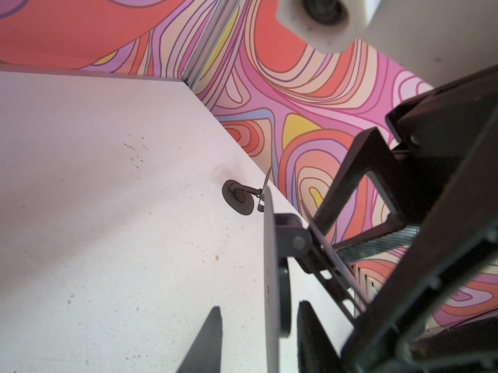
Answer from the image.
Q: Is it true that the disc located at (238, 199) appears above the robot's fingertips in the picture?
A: Yes.
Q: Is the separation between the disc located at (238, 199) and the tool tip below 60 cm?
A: Yes.
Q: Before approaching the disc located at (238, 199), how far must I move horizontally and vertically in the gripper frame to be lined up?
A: 2.8 cm left, 13.4 cm down.
